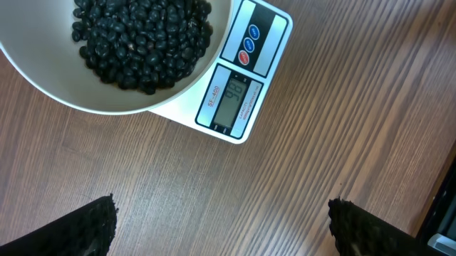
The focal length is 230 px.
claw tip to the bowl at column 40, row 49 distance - 196 millimeters
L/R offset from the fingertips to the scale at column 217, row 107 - 12 millimeters left
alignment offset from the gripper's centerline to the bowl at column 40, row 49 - 148 millimeters left, 49 millimeters up
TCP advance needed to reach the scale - 164 millimeters
